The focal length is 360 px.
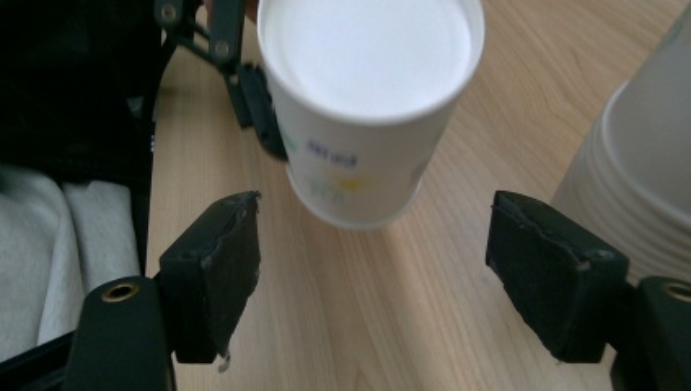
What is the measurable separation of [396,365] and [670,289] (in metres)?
0.144

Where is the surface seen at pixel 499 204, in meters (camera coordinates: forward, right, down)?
(0.093, 0.041, 0.002)

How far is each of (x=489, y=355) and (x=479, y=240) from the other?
63mm

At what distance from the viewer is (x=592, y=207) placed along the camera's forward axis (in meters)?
0.123

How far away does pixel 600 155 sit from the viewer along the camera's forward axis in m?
0.116

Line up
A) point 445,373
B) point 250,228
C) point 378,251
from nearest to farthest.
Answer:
point 250,228, point 445,373, point 378,251

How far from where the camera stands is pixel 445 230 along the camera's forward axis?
216mm

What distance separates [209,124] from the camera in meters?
0.314

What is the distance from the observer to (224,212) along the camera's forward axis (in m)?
0.085

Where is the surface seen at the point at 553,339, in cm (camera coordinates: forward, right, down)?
(7.2, 4.3, 3.0)

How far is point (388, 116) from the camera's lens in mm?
91

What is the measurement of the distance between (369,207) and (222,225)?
64mm

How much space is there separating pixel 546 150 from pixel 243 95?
0.640ft

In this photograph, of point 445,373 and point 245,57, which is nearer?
point 445,373

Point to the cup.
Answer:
[367,106]

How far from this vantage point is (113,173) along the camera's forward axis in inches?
13.06

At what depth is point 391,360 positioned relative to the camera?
184 mm

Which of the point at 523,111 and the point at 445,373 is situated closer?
the point at 445,373
